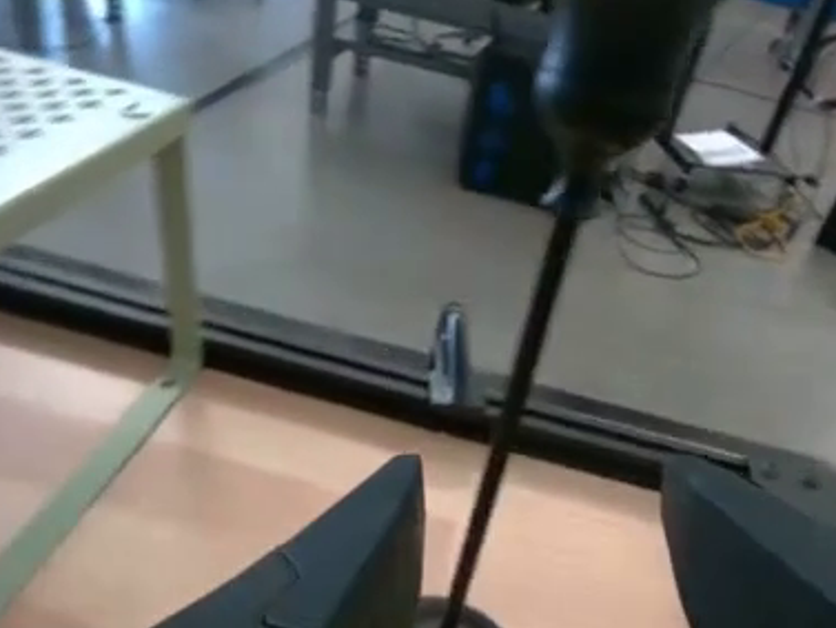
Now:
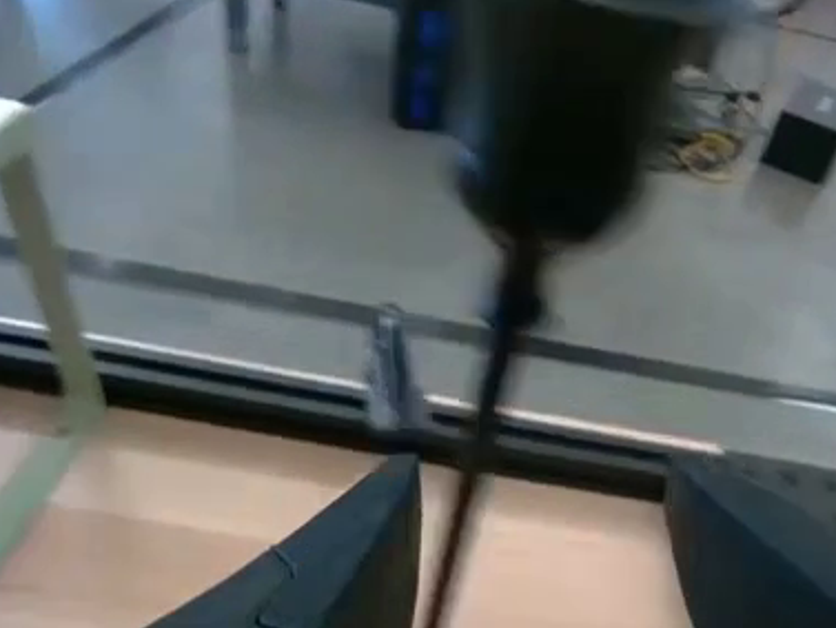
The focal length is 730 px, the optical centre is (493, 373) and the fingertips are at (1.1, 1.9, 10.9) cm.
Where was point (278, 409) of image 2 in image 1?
[348, 380]
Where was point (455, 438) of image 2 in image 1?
[494, 417]
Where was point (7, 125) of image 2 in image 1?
[171, 112]
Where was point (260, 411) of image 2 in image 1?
[332, 381]
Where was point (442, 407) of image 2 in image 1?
[488, 393]
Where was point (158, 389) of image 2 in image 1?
[249, 355]
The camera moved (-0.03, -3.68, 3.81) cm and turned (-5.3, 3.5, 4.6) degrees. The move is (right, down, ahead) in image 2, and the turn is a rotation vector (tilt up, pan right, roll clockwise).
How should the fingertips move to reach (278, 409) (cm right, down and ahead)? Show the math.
In image 1: (348, 380)
Lens distortion: small
Without the rotation = (348, 380) rotated by (5.3, -3.5, -4.6) degrees = (299, 326)
Shift in y = 326 - 409 = -83 px
Pixels from centre = 326 - 373 = -47 px
Depth = (focal length × move down - pixels from centre × move ahead) / shift = (730 × (-3.68) - (-47) × 3.81) / (-83) = (-2686.4 - (-179.07)) / (-83) = -2507.33 / (-83) = 30.2 cm
Right of the camera = (x - centre x) × depth / focal length = (278 - 493) × 30.2 / 730 = -8.9 cm
Down from the camera = (y - centre y) × depth / focal length = (409 - 373) × 30.2 / 730 = 1.5 cm
Offset = (right, down, depth) - fingertips = (-8.9, 1.5, 30.2) - (1.1, 1.9, 10.9) = (-10.0, -0.4, 19.3) cm
Between the fingers? no
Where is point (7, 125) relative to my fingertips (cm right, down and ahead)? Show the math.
In image 1: (171, 112)
Lens distortion: small
Without the rotation = (171, 112) rotated by (5.3, -3.5, -4.6) degrees = (78, 54)
Shift in x = 78 - 7 = 71 px
Pixels from centre = 78 - 493 = -415 px
Depth = (focal length × move right - pixels from centre × move ahead) / shift = (730 × (-0.03) - (-415) × 3.81) / 71 = (-21.9 - (-1581.15)) / 71 = 1559.25 / 71 = 22.0 cm
Right of the camera ≈ -14.9 cm
Down from the camera ≈ -7.6 cm
Offset = (right, down, depth) - fingertips = (-14.9, -7.6, 22.0) - (1.1, 1.9, 10.9) = (-16.0, -9.5, 11.1) cm
Between the fingers? no
